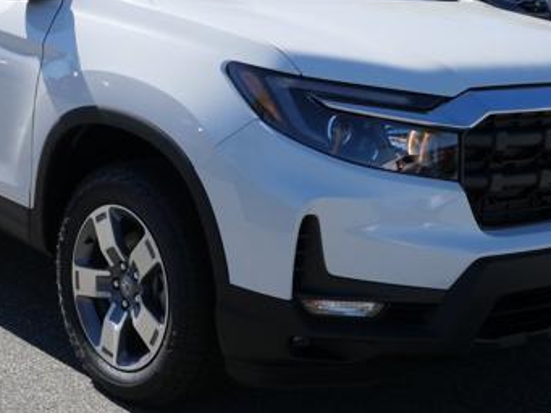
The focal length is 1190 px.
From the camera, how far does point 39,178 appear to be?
3984mm

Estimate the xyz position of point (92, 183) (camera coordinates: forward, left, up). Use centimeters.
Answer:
(379, 59, 7)

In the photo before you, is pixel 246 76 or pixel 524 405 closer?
pixel 246 76

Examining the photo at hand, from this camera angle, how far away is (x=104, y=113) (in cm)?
367

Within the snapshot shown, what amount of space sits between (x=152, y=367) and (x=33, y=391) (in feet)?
1.72

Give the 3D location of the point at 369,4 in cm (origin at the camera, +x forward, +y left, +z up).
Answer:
(412, -33, 70)

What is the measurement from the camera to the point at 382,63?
3.27 meters

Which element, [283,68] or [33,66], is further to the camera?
[33,66]

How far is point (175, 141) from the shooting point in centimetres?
342

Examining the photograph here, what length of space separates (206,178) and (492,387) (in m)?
1.51

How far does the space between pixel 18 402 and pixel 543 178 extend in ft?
5.90

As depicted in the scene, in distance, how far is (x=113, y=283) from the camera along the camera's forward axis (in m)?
3.83

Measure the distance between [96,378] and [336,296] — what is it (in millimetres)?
1079

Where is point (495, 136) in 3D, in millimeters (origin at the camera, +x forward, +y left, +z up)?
(3314, -605, 195)

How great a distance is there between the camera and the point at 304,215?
10.4ft

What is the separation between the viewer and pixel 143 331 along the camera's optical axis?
3.72 meters

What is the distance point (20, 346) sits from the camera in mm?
4362

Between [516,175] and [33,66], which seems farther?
[33,66]

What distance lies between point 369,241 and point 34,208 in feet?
4.55

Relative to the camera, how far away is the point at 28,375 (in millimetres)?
4088

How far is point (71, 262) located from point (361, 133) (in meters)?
1.22
